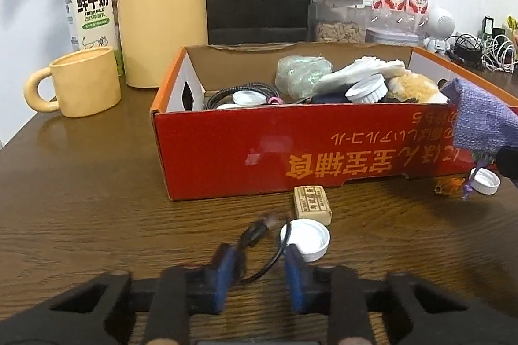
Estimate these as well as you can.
Tell me the x, y and z of the yellow mug as seen from the camera, in centimeters, with x forward, y right, z up. (37.2, -22.3, 11.4)
